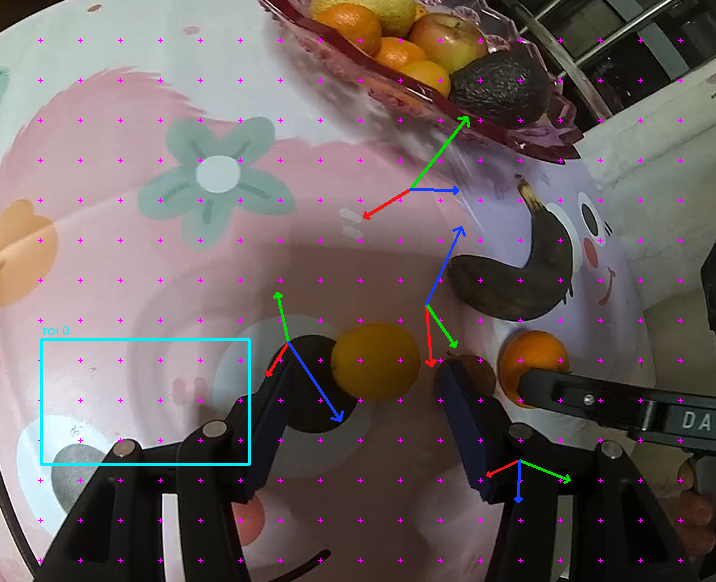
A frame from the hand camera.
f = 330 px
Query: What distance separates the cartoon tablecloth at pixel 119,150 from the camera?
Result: About 0.114 m
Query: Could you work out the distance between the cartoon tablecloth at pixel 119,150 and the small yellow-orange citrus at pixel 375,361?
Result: About 0.152 m
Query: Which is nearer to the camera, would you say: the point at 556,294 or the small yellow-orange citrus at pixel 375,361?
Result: The small yellow-orange citrus at pixel 375,361
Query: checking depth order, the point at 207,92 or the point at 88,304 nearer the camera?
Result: The point at 88,304
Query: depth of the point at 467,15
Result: About 0.220 m
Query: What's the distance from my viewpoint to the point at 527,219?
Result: About 0.228 m
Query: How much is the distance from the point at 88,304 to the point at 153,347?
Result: About 0.035 m
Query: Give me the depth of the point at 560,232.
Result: About 0.207 m
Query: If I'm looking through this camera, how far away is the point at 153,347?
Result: About 0.107 m
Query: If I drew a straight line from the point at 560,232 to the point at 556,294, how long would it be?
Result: About 0.061 m
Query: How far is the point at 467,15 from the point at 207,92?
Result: About 0.263 m
